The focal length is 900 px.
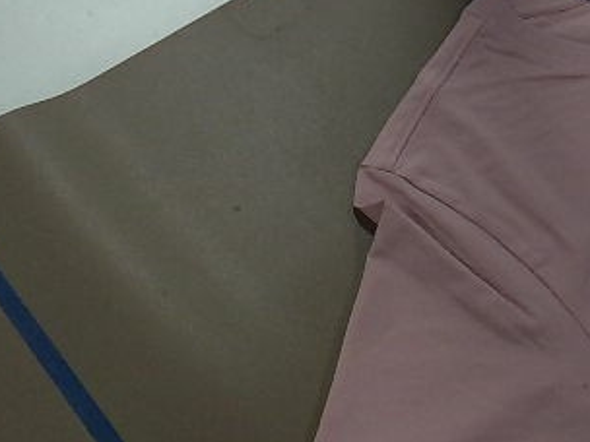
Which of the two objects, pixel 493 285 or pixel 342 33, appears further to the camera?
pixel 342 33

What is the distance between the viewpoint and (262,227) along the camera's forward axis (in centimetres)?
46.6

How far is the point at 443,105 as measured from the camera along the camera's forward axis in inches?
20.18

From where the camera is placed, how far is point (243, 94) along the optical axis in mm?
509

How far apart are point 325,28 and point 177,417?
0.250m

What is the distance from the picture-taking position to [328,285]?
452 mm

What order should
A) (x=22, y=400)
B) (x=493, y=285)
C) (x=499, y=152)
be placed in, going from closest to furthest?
(x=22, y=400) → (x=493, y=285) → (x=499, y=152)

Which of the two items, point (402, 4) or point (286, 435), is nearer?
point (286, 435)

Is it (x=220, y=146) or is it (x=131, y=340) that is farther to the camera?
(x=220, y=146)

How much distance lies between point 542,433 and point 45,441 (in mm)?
226

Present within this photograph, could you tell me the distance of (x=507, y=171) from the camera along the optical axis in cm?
49.4

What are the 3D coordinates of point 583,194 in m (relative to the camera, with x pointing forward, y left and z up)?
(0.489, -0.151, 0.014)

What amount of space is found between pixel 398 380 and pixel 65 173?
0.203 metres

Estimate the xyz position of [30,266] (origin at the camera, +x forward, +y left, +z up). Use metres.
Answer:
(0.444, 0.133, -0.023)

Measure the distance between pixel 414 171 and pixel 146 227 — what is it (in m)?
0.146

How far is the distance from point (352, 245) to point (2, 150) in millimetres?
193

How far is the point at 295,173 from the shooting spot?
484 mm

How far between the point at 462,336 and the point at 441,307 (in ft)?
0.057

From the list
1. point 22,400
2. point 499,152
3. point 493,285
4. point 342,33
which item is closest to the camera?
point 22,400

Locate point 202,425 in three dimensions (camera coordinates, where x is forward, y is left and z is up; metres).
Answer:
(0.410, 0.042, -0.094)

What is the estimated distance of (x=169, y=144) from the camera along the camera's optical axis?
1.599ft

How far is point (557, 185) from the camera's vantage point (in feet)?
1.613

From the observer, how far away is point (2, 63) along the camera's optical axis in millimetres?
639
